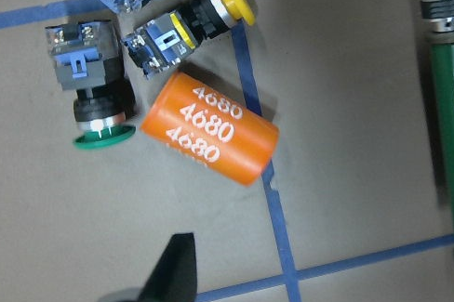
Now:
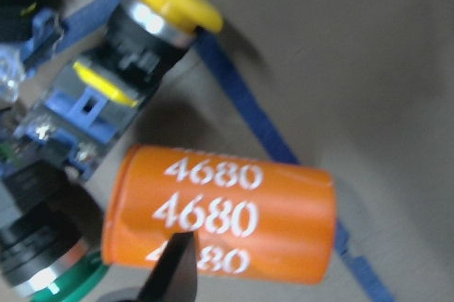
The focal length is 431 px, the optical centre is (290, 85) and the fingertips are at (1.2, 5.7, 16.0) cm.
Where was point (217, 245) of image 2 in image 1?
[205, 140]
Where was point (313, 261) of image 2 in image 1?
[251, 172]
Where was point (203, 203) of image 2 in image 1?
[207, 114]
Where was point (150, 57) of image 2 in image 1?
[211, 25]
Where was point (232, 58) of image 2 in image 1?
[249, 43]
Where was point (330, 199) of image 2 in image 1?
[274, 141]
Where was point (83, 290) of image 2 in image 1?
[114, 140]
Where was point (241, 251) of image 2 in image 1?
[217, 148]
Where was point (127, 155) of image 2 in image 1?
[173, 74]
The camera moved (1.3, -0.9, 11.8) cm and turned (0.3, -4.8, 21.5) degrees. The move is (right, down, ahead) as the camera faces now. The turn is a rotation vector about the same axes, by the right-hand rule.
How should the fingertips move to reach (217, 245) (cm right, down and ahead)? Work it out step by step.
Match in image 1: (205, 140)
Lens distortion: small
Corrected for the turn = (205, 140) rotated by (-0.3, 4.8, -21.5) degrees = (267, 162)
Disparity in y = 162 - 245 = -83 px
Pixels from centre = 162 - 85 = 77 px
Depth = (focal length * move down - pixels from centre * move ahead) / disparity = (431 * (-0.9) - 77 * 11.8) / (-83) = (-387.9 - 908.6) / (-83) = -1296.5 / (-83) = 15.6 cm
Right of the camera = (x - centre x) * depth / focal length = (217 - 290) * 15.6 / 431 = -2.6 cm
Down from the camera = (y - centre y) * depth / focal length = (245 - 85) * 15.6 / 431 = 5.8 cm
From the fingertips = (right, down, depth) - fingertips = (-2.6, 5.8, 15.6) - (1.2, 5.7, 16.0) = (-3.8, 0.1, -0.4) cm
Between the fingers? maybe
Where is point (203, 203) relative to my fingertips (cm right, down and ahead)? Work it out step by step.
Match in image 1: (207, 114)
Lens distortion: small
Corrected for the turn = (207, 114) rotated by (-0.3, 4.8, -21.5) degrees = (260, 137)
Disparity in y = 137 - 203 = -66 px
Pixels from centre = 137 - 85 = 52 px
Depth = (focal length * move down - pixels from centre * move ahead) / disparity = (431 * (-0.9) - 52 * 11.8) / (-66) = (-387.9 - 613.6) / (-66) = -1001.5 / (-66) = 15.2 cm
Right of the camera = (x - centre x) * depth / focal length = (203 - 290) * 15.2 / 431 = -3.1 cm
Down from the camera = (y - centre y) * depth / focal length = (203 - 85) * 15.2 / 431 = 4.2 cm
From the fingertips = (right, down, depth) - fingertips = (-3.1, 4.2, 15.2) - (1.2, 5.7, 16.0) = (-4.3, -1.5, -0.8) cm
Between the fingers? maybe
